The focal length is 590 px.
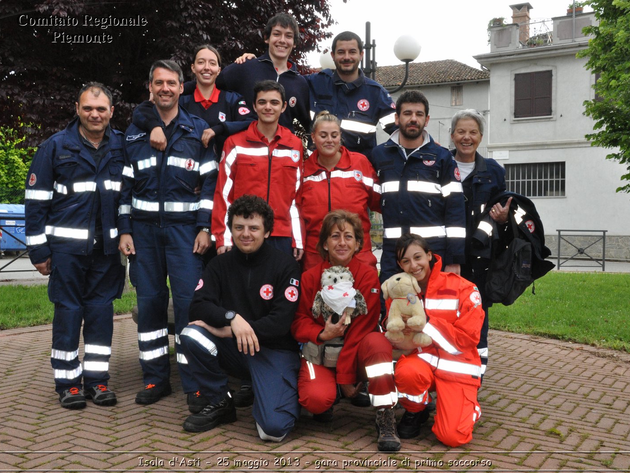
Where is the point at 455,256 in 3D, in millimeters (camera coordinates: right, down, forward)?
(1130, 165, 4760)

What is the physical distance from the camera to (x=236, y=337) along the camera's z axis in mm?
4165

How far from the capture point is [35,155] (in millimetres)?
4975

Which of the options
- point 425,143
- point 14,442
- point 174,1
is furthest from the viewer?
point 174,1

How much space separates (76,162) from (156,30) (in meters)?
4.23

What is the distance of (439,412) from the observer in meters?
4.13

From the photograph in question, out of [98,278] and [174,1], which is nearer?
[98,278]

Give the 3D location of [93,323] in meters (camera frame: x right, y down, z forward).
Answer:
(-1.88, 0.74, 5.01)

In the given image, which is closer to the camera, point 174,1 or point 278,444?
point 278,444

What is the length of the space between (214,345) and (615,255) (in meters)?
22.6

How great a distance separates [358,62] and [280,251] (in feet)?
6.87

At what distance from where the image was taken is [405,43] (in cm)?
1116

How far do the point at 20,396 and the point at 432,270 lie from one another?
144 inches

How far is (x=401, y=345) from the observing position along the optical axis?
428 cm

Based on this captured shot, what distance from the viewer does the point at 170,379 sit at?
5.77 metres

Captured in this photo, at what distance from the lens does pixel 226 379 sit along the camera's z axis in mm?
4415

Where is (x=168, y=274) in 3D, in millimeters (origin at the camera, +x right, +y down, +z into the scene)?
(-1241, 321, 5009)

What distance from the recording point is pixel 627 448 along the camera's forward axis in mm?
3933

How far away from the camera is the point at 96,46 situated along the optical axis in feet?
27.5

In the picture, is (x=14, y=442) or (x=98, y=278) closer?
(x=14, y=442)

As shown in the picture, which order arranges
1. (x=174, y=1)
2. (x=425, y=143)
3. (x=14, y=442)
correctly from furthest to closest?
(x=174, y=1) > (x=425, y=143) > (x=14, y=442)

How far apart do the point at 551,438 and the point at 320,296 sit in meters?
1.89

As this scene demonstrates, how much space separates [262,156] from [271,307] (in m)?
1.26
